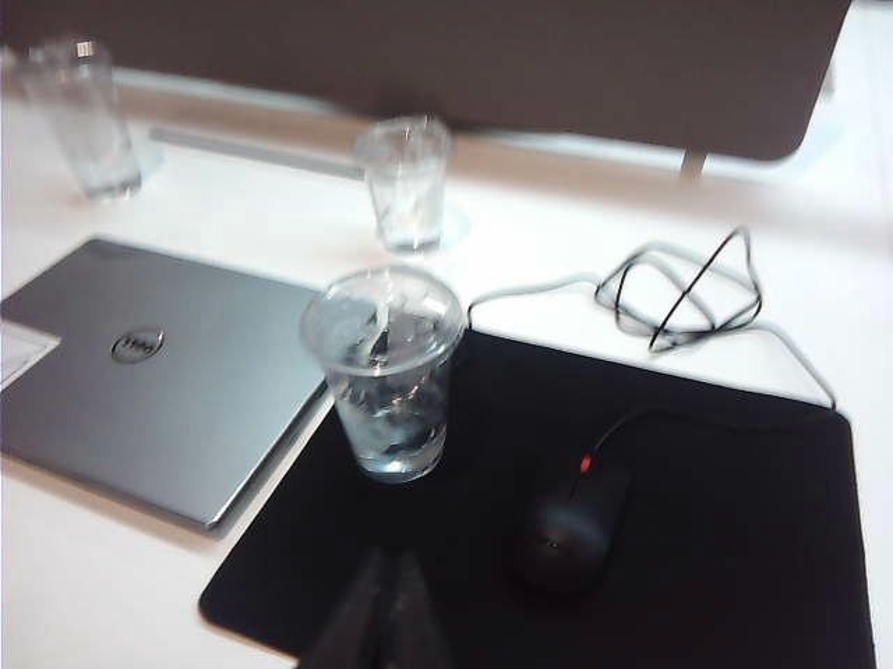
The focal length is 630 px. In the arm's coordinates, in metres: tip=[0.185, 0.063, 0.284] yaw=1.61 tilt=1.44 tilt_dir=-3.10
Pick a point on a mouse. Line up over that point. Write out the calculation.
Mouse: pixel (565, 530)
Going straight down, the gripper lands: below the picture
Gap right in the picture ~ 0.067 m
Gap up in the picture ~ 0.164 m
Picture right, in the arm's axes = (cos(yaw), sin(yaw)) = (cos(1.61), sin(1.61)) = (-0.039, 0.999)
Picture up, in the arm's axes = (-sin(yaw), cos(yaw)) = (-0.999, -0.039)
Move = gap right * picture right + gap up * picture up = 0.067 * (-0.039, 0.999) + 0.164 * (-0.999, -0.039) = (-0.166, 0.061) m
New position = tip + move = (0.185, 0.063) + (-0.166, 0.061) = (0.019, 0.124) m
Length of the move = sqrt((-0.166)**2 + 0.061**2) = 0.177 m
Lined up already (within 0.02 m)? 0.177 >= 0.02, so no
